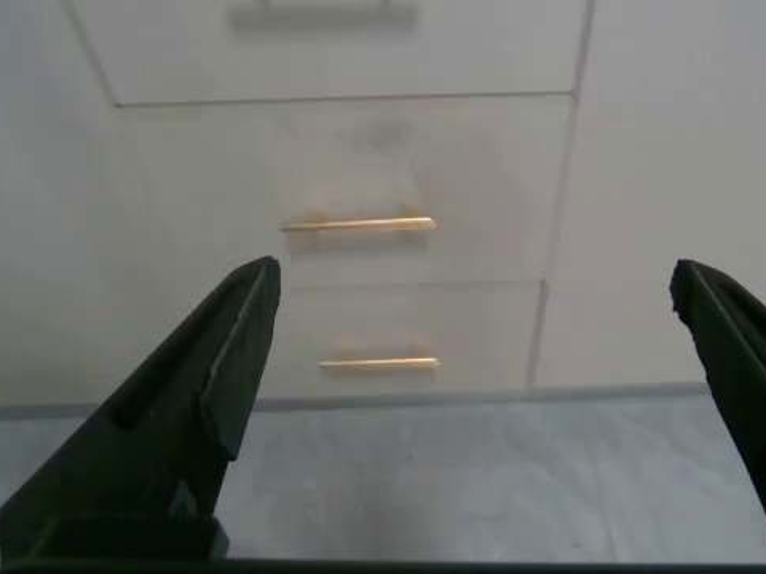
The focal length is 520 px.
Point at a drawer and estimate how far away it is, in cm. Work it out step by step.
Location: (185, 50)
Endpoints: (94, 51), (576, 51)
Size in the image = 576 - 94 = 482 px
Actual size: about 37.8 cm
Depth = focal length * actual size / size in the image = 520 * 37.8 / 482 = 40.8 cm
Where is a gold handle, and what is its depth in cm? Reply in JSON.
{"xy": [417, 364], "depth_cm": 71.6}
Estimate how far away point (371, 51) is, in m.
0.413
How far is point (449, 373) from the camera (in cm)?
74.3
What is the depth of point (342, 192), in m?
0.508
